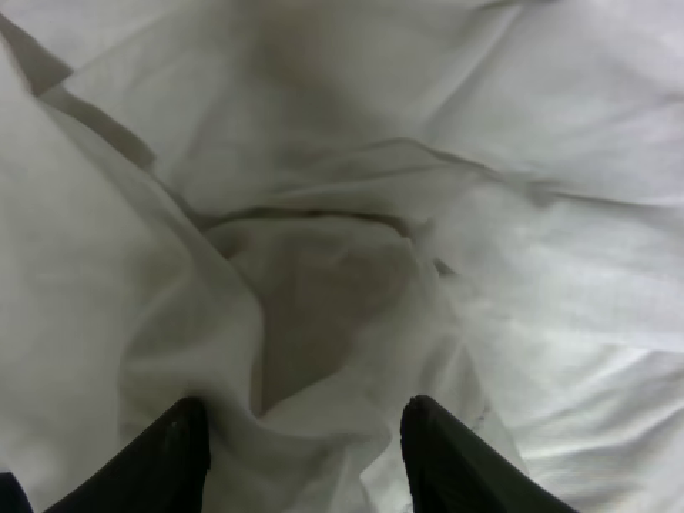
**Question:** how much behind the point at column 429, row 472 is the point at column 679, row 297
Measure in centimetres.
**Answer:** 6

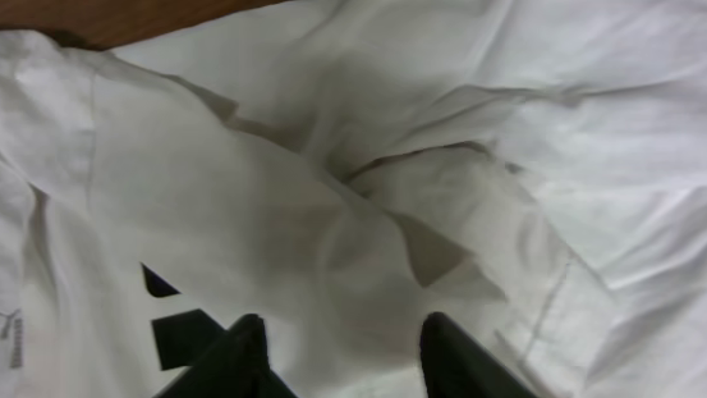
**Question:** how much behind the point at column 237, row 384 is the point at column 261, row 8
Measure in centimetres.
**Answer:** 11

